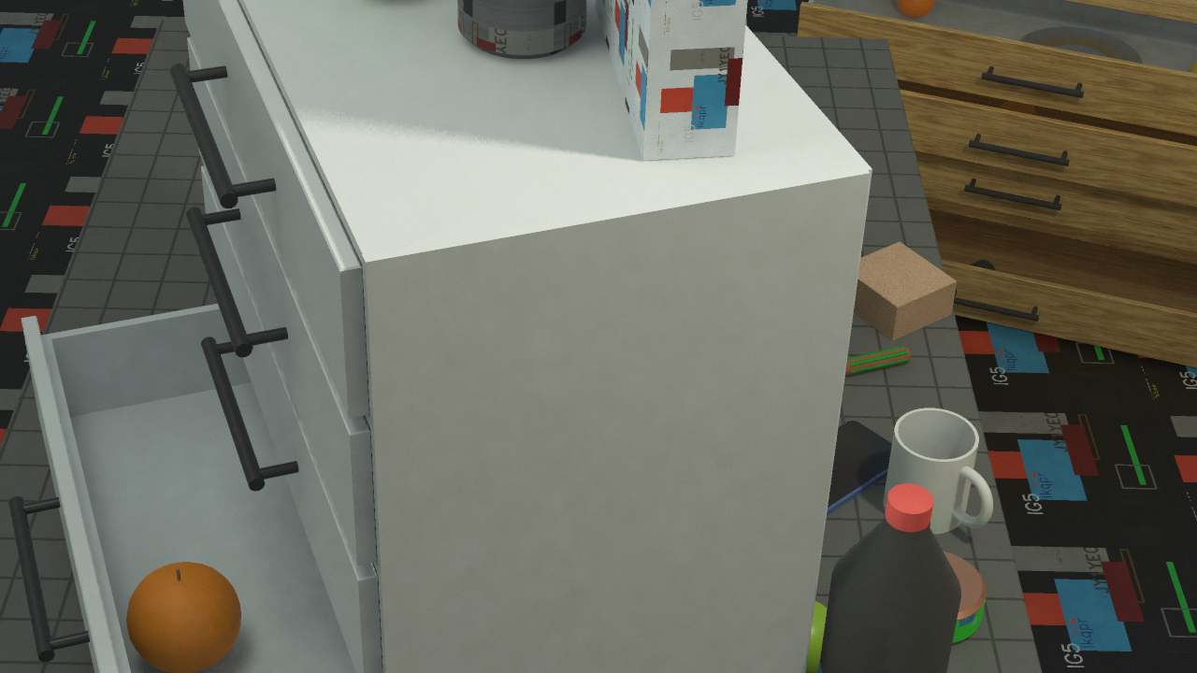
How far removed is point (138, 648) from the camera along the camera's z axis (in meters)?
1.377

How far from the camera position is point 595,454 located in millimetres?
1174

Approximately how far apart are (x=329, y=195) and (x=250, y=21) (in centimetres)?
17.9

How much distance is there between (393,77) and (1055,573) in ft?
6.713

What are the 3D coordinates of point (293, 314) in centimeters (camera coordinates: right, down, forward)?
(-19.0, -1.4, 123.2)

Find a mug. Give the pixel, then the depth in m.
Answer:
(943, 473), 1.688 m

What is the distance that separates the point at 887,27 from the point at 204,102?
194.6 centimetres

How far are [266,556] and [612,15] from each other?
53.9 cm

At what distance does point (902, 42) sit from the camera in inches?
126.78

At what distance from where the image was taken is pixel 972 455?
1693 millimetres

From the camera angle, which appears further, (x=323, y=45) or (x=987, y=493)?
(x=987, y=493)

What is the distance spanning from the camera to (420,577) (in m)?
1.183

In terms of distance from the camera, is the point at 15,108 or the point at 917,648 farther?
the point at 15,108

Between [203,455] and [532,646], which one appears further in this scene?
[203,455]

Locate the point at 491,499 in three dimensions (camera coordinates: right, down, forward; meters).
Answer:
(-0.063, 0.096, 1.166)

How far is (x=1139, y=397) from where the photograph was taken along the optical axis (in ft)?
10.988

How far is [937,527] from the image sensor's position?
5.661ft

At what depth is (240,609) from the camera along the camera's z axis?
4.614 feet
